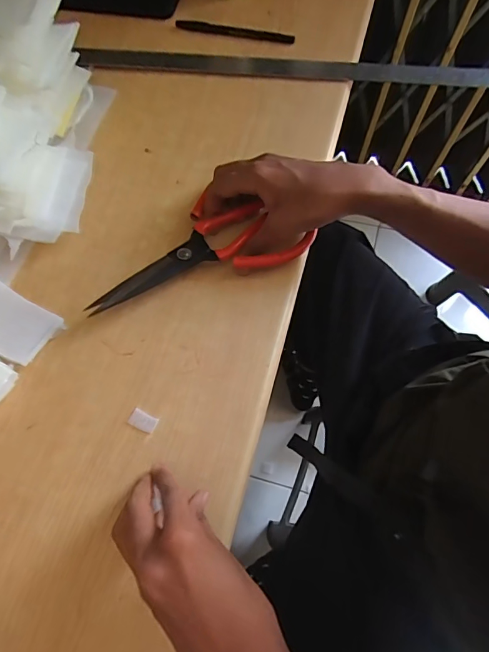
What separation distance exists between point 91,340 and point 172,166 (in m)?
0.21

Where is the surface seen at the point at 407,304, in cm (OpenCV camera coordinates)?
(24.4, -3.2, 64.0)

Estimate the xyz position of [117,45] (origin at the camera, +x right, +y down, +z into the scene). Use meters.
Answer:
(-0.154, -0.337, 0.503)

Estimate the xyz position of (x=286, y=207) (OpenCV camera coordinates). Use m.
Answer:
(0.035, -0.100, 0.356)

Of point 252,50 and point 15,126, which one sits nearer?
point 15,126

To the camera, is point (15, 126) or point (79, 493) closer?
point (79, 493)

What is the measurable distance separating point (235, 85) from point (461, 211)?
11.34 inches

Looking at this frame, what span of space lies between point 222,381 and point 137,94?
34.9 cm

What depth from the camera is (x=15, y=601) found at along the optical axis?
0.975 feet

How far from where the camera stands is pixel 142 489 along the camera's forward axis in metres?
0.29

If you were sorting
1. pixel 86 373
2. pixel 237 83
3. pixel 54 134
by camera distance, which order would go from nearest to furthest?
1. pixel 86 373
2. pixel 54 134
3. pixel 237 83

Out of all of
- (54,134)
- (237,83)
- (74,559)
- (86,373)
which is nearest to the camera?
(74,559)

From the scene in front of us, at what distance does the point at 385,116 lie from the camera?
45.22 inches

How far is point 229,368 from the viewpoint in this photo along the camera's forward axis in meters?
0.37

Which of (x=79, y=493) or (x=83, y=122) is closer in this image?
(x=79, y=493)

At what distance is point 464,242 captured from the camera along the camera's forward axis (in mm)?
375

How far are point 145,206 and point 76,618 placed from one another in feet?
1.19

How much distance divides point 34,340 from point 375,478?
1.246 ft

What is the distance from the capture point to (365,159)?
1333mm

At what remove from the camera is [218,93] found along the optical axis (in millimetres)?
479

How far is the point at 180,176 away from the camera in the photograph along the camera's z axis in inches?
17.30

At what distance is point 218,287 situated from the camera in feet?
1.28

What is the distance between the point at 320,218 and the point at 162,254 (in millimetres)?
152
